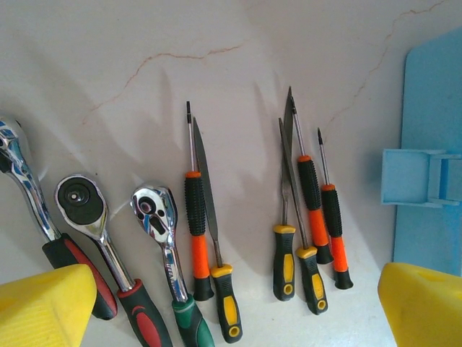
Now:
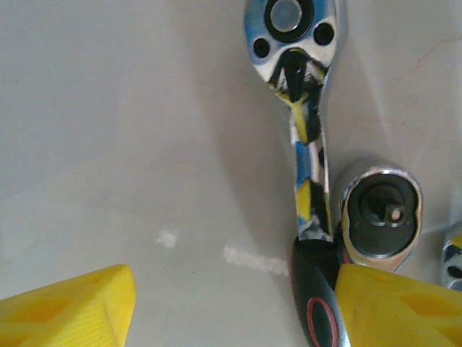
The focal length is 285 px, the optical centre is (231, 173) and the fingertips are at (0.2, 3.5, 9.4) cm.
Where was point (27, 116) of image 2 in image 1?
out of view
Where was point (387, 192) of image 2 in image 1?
[77, 187]
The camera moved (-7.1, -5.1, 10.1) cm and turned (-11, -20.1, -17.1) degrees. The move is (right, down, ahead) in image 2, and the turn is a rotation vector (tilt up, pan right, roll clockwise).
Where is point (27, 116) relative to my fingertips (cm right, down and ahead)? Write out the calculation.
Same point in image 1: out of view, so can't triangulate
Estimated depth: about 10.4 cm
Right of the camera: about -7.6 cm
Down from the camera: about -2.1 cm
Offset = (right, down, depth) - fingertips = (-7.6, -2.1, 10.4) - (0.2, 3.5, 9.4) = (-7.8, -5.6, 1.0) cm
Would closing now pinch that exact spot? no
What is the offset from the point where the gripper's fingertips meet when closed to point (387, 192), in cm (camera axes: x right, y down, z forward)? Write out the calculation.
Same point in image 1: (77, 187)
Lens distortion: small
With the camera's turn undone = (77, 187) rotated by (11, 20.1, 17.1) degrees = (197, 106)
Parallax in x = 197 - 387 = -190 px
Pixels from centre = 197 - 231 = -34 px
Depth = (focal length * move right - pixels from centre * move ahead) / parallax = (285 * (-7.1) - (-34) * 10.1) / (-190) = (-2023.5 - (-343.4)) / (-190) = -1680.1 / (-190) = 8.8 cm
Right of the camera = (x - centre x) * depth / focal length = (387 - 231) * 8.8 / 285 = 4.8 cm
Down from the camera = (y - centre y) * depth / focal length = (192 - 173) * 8.8 / 285 = 0.6 cm
Offset = (right, down, depth) - fingertips = (4.8, 0.6, 8.8) - (0.2, 3.5, 9.4) = (4.6, -2.9, -0.6) cm
Would closing now pinch that exact spot? no
